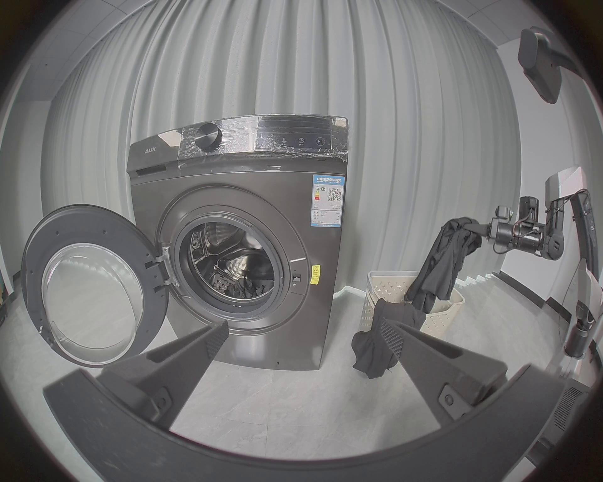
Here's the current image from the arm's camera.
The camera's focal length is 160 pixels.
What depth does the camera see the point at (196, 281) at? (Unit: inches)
19.2 in from the camera.
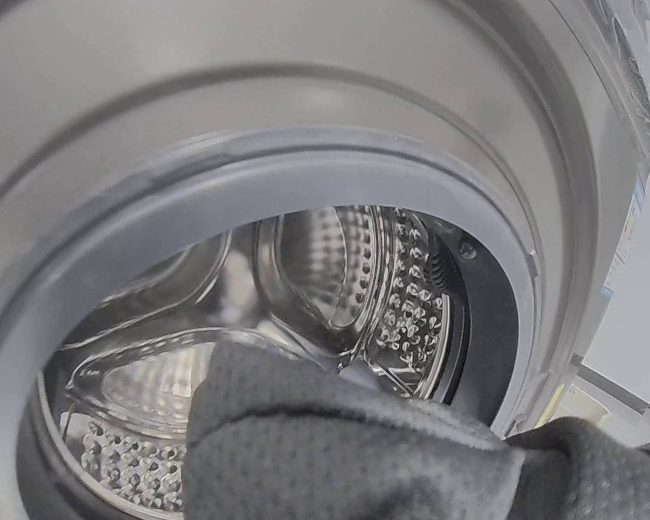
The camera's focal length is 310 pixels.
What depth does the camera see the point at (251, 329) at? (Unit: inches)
17.3 in from the camera.
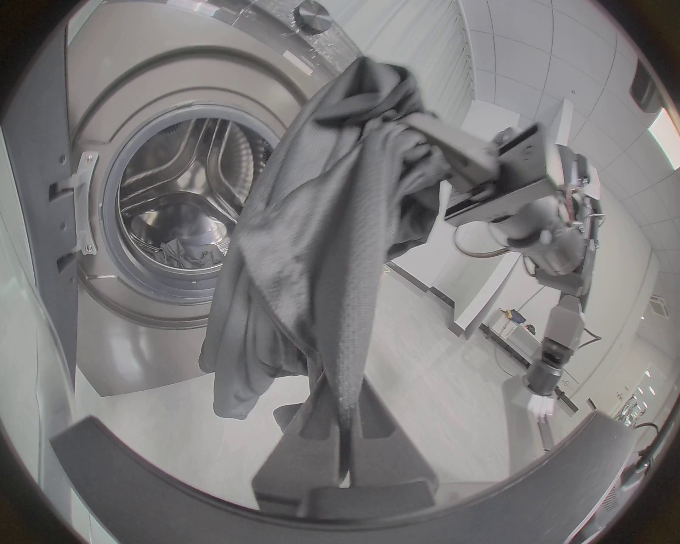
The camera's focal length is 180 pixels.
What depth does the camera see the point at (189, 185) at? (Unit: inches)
15.7 in from the camera.
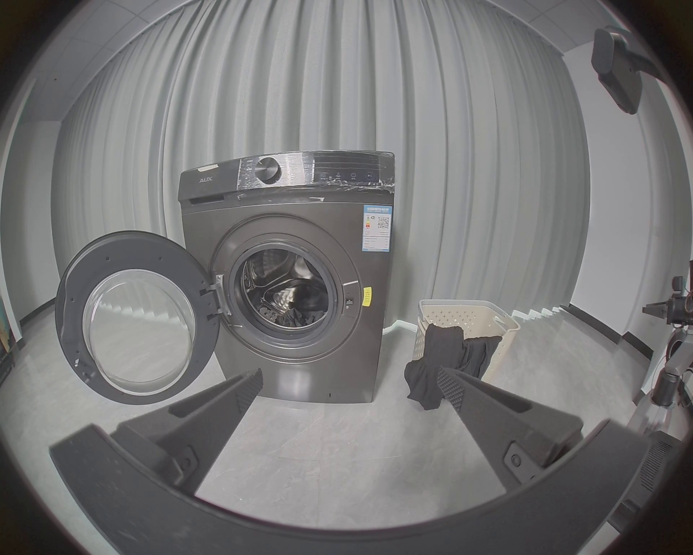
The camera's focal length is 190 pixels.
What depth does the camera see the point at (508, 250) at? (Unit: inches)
40.1 in from the camera.
